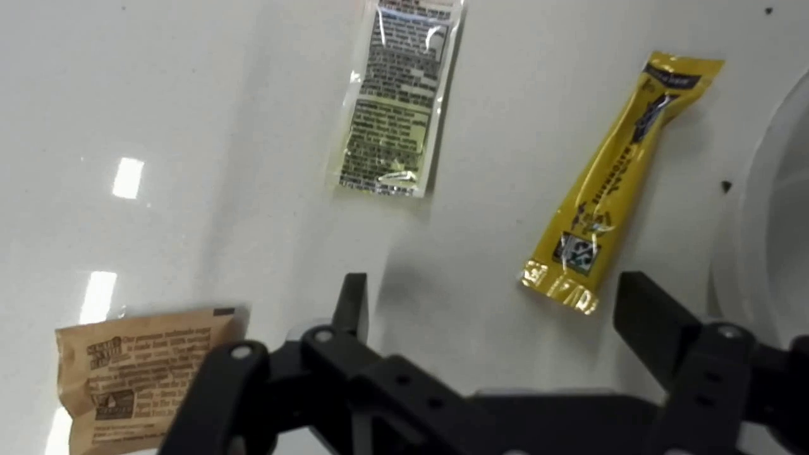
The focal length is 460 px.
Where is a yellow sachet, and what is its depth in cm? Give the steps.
Position in the image: (603, 182)
Endpoints: (553, 299), (680, 56)
Size in the image = sqrt((680 - 553)^2 + (299 - 56)^2) = 274 px
Physical size ≈ 10.4 cm
Distance from the camera = focal length * physical size / size in the image = 460 * 10.4 / 274 = 17.5 cm
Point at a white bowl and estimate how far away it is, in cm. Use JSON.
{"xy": [780, 227], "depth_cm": 18.0}
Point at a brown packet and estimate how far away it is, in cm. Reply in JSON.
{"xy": [139, 373], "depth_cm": 15.8}
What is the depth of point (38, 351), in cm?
16.3
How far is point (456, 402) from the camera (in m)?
0.085
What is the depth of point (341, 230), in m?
0.172
